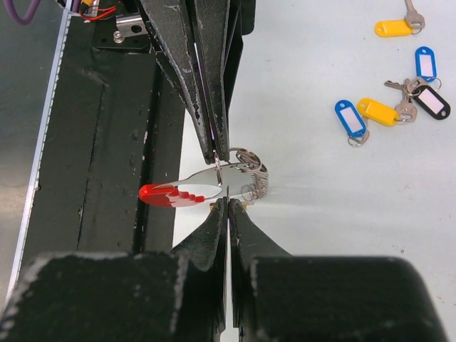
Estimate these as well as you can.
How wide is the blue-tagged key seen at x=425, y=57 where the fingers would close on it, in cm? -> I'd put it at 2.3 cm.
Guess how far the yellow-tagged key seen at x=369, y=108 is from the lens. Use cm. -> The depth is 32.2 cm.
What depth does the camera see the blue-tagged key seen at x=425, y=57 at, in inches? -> Depth: 13.2 in.
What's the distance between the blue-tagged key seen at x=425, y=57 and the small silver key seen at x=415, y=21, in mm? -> My estimate is 50 mm.
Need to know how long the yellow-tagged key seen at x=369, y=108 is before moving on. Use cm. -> I'd guess 4.8 cm.
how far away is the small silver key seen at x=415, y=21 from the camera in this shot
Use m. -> About 0.344 m.
